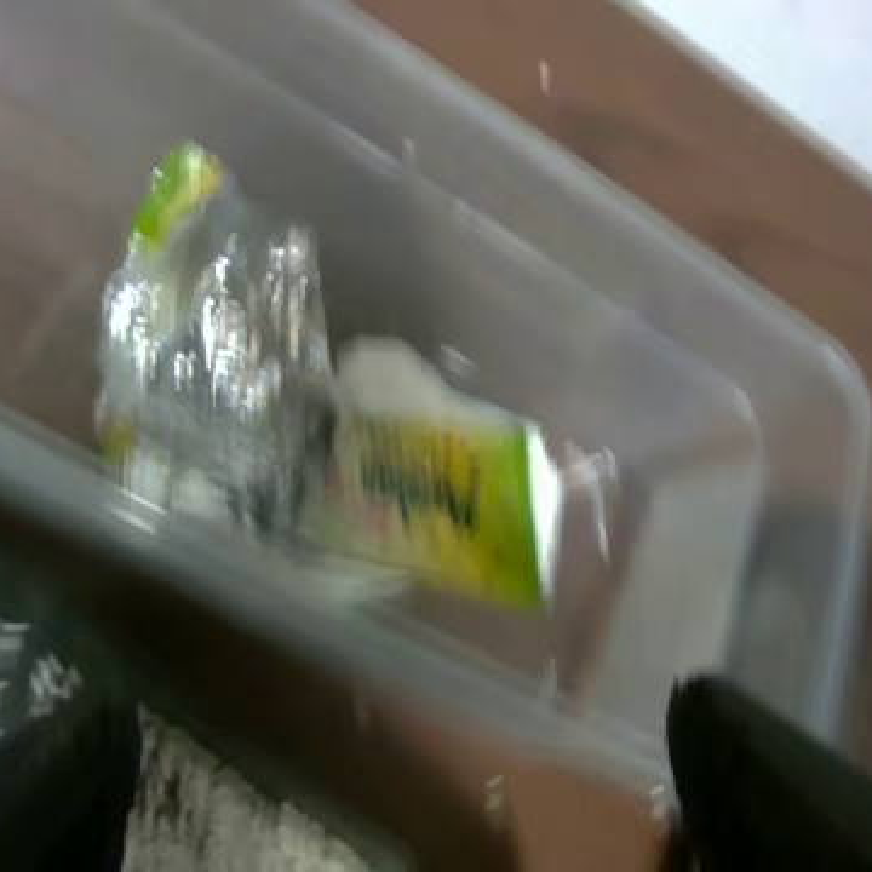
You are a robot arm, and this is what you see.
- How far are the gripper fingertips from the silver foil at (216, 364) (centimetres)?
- Straight-line range from the fingertips to the silver foil at (216, 364): 12.4 centimetres.
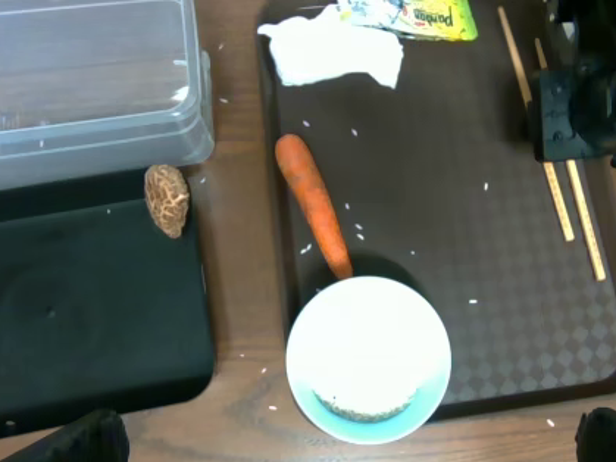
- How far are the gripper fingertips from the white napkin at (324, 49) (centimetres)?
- Straight-line range from the fingertips to the white napkin at (324, 49): 41.1 centimetres.
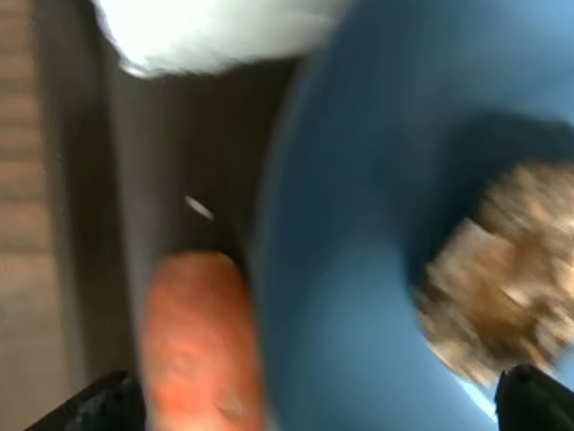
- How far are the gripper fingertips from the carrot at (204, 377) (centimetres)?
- Straight-line range from the fingertips to the carrot at (204, 377): 4.5 centimetres.
